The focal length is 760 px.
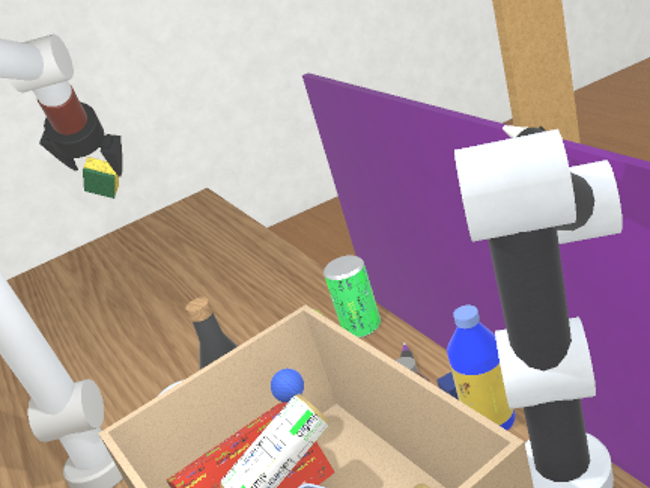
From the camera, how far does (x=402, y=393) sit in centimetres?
88.3

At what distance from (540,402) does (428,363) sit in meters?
0.358

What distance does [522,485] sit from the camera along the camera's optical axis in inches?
28.92

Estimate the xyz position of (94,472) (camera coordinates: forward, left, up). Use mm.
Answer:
(1082, 316, -313)

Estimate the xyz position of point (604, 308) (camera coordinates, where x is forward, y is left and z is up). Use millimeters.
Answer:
(1342, -505, -116)

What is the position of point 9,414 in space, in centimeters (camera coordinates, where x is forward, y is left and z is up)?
(133.0, 52.8, -28.6)

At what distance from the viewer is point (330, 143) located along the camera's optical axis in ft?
6.817

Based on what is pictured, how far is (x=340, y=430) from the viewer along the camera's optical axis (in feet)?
3.455

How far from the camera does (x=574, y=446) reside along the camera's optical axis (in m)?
0.808

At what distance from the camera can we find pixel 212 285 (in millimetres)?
1525

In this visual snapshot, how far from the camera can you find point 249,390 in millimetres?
1013

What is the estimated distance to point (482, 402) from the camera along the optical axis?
0.941 m

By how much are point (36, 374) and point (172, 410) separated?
18.6cm

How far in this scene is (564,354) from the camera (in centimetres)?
74.7
